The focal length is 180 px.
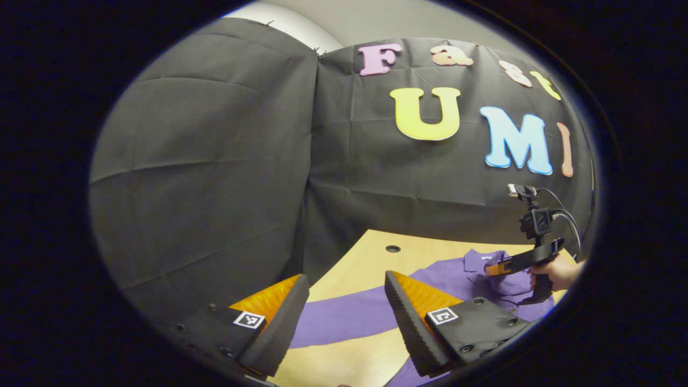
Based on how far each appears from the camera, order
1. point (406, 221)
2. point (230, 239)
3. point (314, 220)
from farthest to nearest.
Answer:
point (314, 220) → point (406, 221) → point (230, 239)

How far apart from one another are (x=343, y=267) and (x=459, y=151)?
75.1 centimetres

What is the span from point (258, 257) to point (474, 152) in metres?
1.239

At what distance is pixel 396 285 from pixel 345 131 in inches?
40.17

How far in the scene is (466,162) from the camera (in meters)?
0.636

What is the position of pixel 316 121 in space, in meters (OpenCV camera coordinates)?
(-0.188, -0.604, 1.099)

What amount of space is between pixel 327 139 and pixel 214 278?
110.1 cm

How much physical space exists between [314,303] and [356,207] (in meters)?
0.686

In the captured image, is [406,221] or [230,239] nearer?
[230,239]

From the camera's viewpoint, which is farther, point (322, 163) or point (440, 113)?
point (322, 163)

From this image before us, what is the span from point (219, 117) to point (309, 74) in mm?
893

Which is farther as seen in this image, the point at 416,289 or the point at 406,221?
the point at 406,221

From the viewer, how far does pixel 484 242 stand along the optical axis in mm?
599

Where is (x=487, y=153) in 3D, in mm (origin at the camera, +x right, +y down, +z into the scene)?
(670, -228, 568)

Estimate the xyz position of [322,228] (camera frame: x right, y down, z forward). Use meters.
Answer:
(-0.137, 0.237, 1.110)

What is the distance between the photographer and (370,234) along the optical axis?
2.541ft

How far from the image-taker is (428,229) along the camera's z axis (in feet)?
2.488

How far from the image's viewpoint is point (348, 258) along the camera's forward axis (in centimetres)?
56.3

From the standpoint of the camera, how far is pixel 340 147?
3.302 feet

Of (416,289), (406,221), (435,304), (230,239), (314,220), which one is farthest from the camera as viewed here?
(314,220)

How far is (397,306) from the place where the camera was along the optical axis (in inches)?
3.63

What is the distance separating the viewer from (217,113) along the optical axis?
53.5 centimetres

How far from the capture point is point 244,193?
2.409 ft
